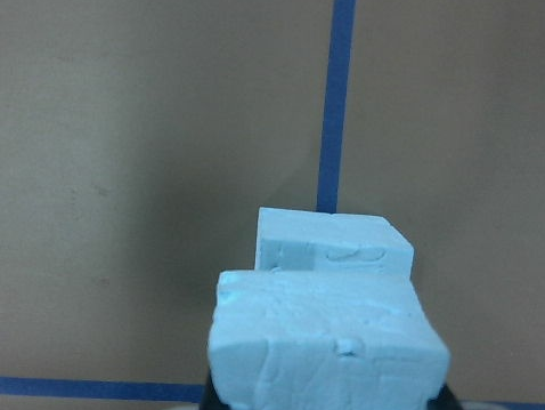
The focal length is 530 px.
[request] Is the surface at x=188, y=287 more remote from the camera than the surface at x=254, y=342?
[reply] Yep
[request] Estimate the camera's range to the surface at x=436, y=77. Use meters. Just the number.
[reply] 0.248
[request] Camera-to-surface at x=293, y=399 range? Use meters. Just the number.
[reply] 0.136
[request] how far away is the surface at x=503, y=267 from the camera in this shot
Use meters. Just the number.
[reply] 0.267
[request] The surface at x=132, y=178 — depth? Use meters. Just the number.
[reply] 0.257
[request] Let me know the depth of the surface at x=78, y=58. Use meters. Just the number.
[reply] 0.246
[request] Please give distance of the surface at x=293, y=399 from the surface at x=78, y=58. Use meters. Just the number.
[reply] 0.187
